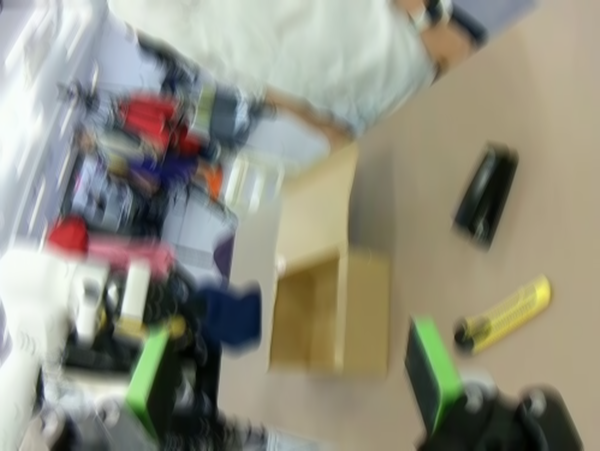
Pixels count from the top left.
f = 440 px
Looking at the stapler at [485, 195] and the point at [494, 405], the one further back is the stapler at [485, 195].
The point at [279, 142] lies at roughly 3437 mm from the camera.
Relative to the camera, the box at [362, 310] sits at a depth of 649 mm.
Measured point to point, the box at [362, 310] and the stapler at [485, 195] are 260 mm apart.
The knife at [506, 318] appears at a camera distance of 466 mm.
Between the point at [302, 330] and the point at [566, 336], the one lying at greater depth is the point at [302, 330].
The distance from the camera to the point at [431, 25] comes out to 685 mm.
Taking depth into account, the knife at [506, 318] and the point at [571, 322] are 87 mm apart.
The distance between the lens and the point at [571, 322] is 392 mm.
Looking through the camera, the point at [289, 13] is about 637 mm away.
